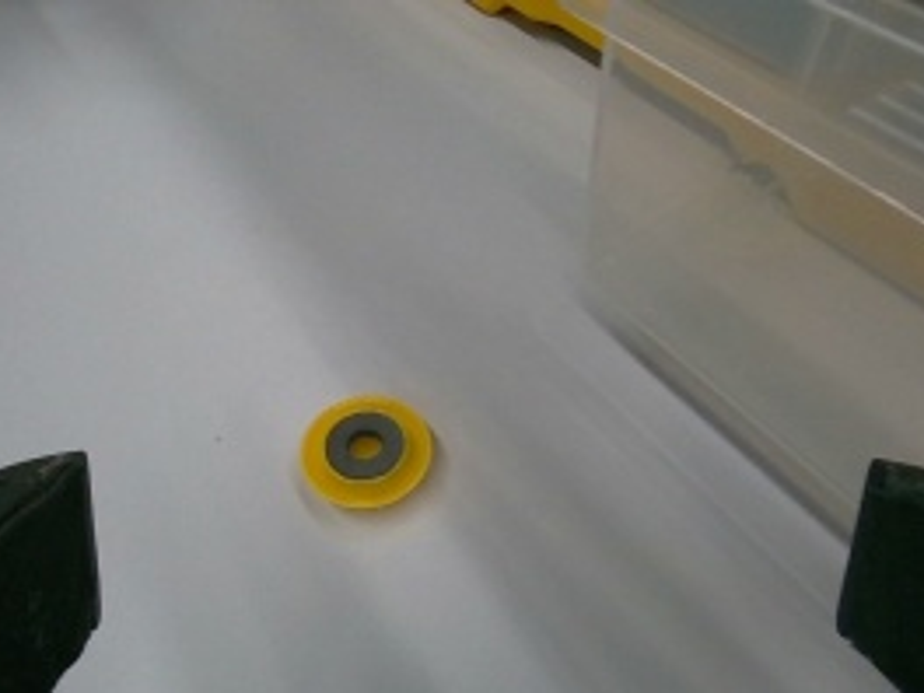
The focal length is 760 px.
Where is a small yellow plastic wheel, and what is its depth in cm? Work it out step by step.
Position in the image: (369, 439)
Opposite edges: (302, 453), (432, 453)
Span in pixels = 432 - 302 = 130 px
Actual span ≈ 2.9 cm
Distance from the camera = focal length * actual span / span in pixels = 760 * 2.9 / 130 = 17.0 cm
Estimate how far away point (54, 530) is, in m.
0.08
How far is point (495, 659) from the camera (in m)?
0.15
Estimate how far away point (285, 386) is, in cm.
18.9
